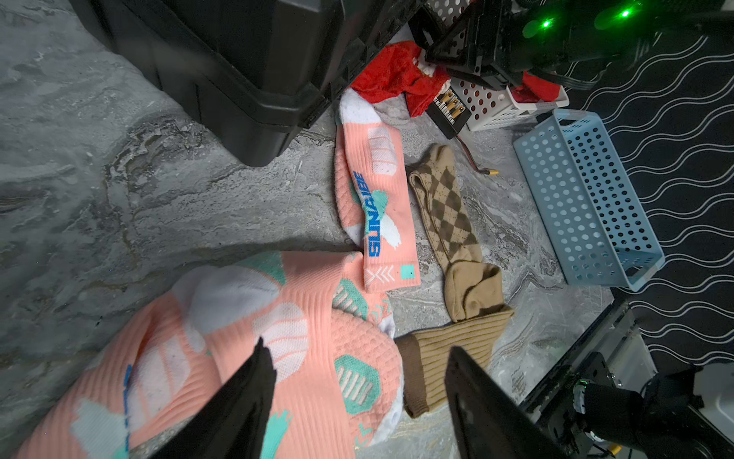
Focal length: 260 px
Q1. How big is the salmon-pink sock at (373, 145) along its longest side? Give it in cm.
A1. 20.0cm

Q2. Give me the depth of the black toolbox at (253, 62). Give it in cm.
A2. 14.1cm

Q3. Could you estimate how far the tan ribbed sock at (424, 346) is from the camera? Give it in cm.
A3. 27.8cm

